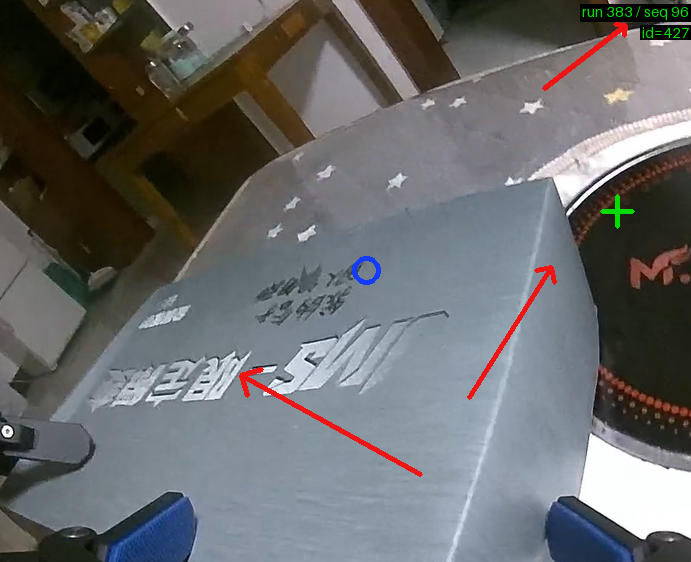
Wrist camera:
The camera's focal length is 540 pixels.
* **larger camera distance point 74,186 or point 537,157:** point 74,186
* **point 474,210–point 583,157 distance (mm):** 211
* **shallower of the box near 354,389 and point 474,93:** box near 354,389
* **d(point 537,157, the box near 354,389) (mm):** 307
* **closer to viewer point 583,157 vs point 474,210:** point 474,210
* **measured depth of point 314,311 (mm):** 198
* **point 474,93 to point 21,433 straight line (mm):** 514
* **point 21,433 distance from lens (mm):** 209
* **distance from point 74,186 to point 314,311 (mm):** 3864
